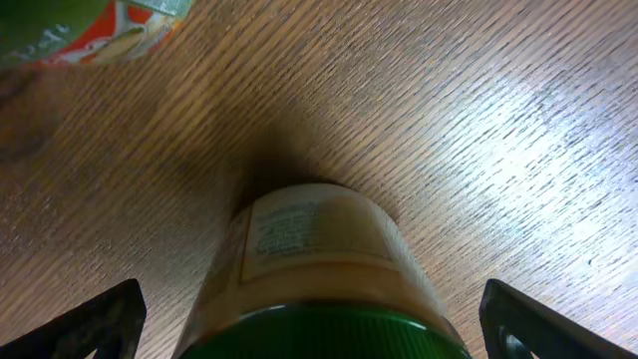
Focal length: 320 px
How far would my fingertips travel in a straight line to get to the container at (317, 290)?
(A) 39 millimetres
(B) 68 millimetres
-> A
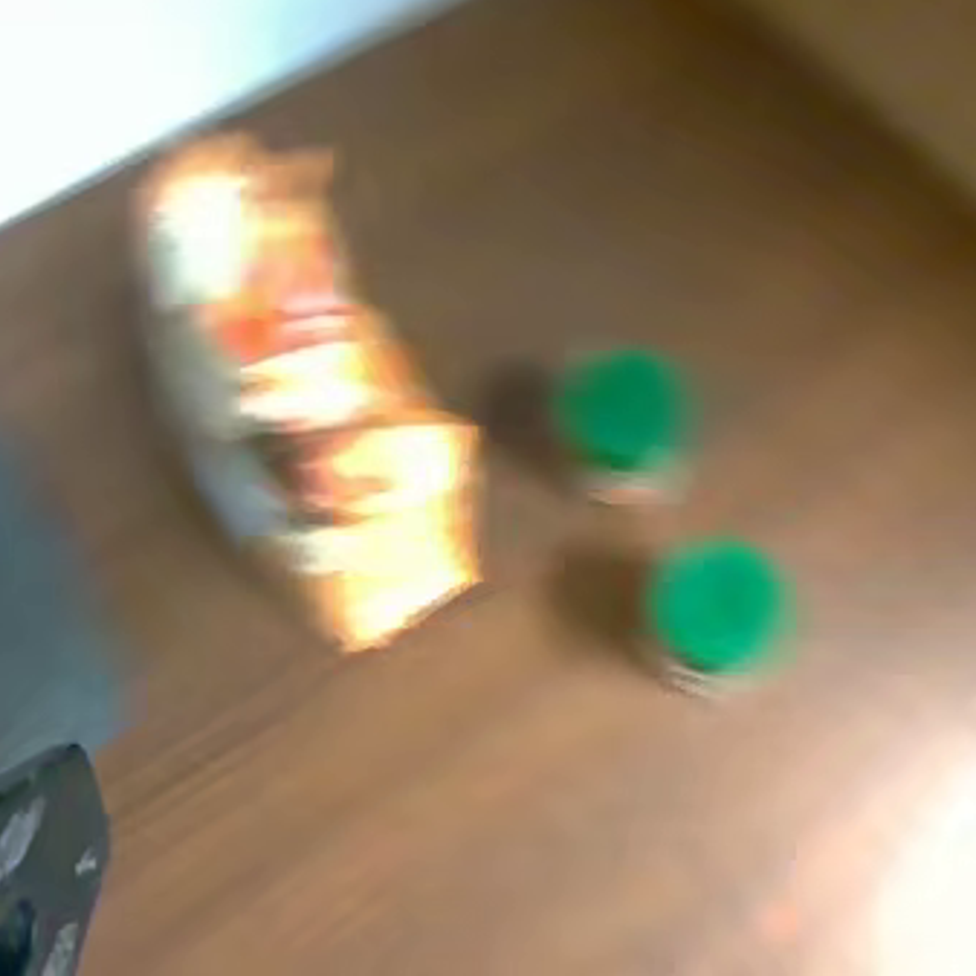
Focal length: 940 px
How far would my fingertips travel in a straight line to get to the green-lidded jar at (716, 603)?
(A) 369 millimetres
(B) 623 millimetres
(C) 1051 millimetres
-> A
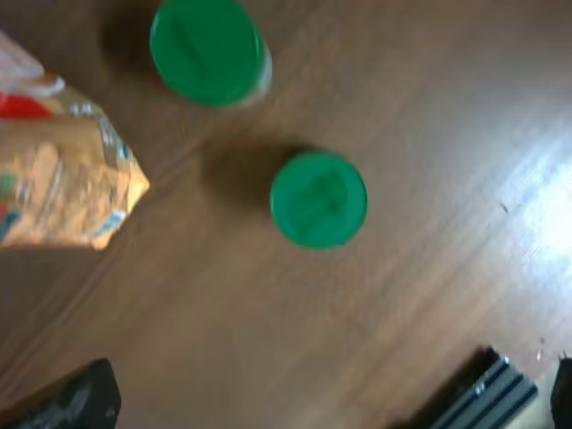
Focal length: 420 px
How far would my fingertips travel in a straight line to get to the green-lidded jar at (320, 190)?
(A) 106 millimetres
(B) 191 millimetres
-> B
